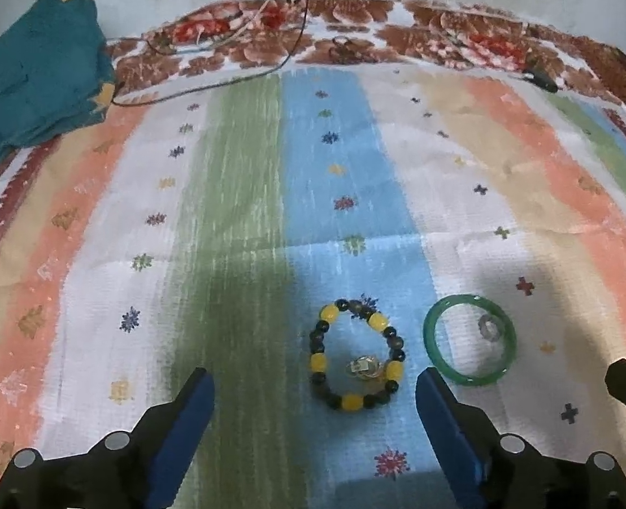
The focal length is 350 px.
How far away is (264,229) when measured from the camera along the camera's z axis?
0.310 m

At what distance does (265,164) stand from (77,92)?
0.487m

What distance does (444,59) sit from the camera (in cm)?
58.8

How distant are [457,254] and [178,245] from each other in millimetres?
248

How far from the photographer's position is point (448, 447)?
0.258 feet

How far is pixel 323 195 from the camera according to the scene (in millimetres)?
336

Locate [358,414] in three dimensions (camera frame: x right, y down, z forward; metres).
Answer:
(0.030, 0.103, 0.206)

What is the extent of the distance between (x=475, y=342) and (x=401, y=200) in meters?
0.154

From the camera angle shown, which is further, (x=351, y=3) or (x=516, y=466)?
(x=351, y=3)

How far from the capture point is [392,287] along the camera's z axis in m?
0.266

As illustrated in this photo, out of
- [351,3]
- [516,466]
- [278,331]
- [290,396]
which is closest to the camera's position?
[516,466]

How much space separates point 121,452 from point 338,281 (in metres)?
0.221

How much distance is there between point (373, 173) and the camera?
0.355 m

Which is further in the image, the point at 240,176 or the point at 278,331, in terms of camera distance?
the point at 240,176

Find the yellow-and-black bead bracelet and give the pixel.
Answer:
(355, 353)

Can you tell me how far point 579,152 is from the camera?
40.5cm

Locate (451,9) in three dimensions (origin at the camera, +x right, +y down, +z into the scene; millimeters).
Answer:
(346, -635, 671)

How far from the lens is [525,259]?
275 mm
